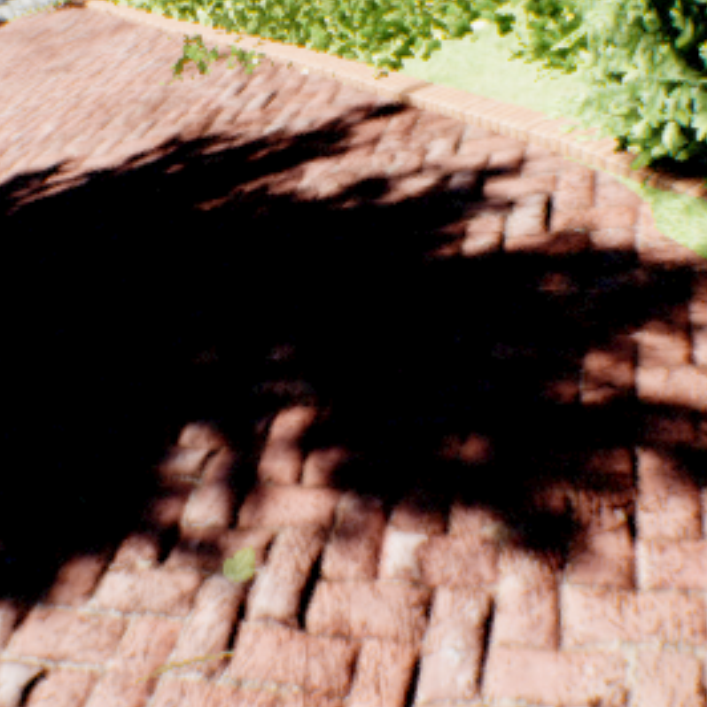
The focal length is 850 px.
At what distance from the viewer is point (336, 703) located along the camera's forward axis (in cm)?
225

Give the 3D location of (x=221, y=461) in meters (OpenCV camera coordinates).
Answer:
(-0.47, 0.35, 2.94)

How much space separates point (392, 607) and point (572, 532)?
540 millimetres

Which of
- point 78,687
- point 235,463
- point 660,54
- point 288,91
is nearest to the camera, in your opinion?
point 78,687

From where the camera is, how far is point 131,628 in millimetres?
2503

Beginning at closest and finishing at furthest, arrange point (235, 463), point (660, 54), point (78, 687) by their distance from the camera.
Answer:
point (78, 687), point (235, 463), point (660, 54)

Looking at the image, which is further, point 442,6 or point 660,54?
point 442,6

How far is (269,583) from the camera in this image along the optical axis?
8.34 ft

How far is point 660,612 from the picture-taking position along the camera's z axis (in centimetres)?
230

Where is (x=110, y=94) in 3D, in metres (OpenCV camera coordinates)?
(-2.05, -2.18, 6.71)

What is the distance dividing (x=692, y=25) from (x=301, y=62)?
10.8 feet

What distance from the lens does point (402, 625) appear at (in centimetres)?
238

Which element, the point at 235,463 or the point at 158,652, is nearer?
the point at 158,652

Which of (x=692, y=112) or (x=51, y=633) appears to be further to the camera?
(x=692, y=112)

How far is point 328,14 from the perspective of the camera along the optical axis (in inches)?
271

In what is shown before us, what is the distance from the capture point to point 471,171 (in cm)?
416

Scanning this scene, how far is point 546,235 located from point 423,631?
6.03ft

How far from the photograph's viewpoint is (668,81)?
3273mm

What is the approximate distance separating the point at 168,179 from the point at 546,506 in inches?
127

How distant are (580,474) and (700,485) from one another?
0.31 meters

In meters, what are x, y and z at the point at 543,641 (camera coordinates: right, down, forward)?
(0.45, 0.70, 2.29)

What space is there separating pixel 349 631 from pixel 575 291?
61.8 inches

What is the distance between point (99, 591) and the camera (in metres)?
2.62
